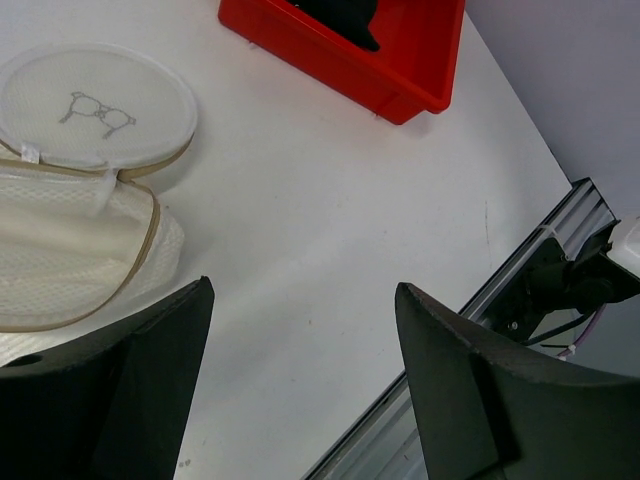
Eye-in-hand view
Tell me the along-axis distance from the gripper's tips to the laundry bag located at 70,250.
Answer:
Something like 117 millimetres.
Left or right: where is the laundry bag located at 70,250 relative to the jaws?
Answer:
Easy: left.
